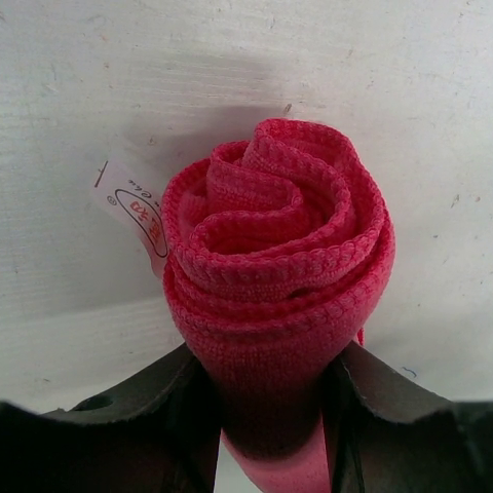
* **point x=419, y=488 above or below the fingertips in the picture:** Below
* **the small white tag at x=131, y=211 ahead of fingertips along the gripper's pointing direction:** 1.6 cm
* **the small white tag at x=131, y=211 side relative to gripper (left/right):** Left
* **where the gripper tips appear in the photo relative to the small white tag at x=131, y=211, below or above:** Below
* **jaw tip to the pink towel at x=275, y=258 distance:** 6.6 cm
